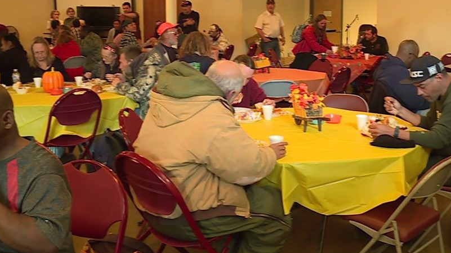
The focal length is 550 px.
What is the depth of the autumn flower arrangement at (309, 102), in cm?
359.6
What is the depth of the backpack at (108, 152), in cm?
430.9
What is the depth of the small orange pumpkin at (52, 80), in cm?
497.7
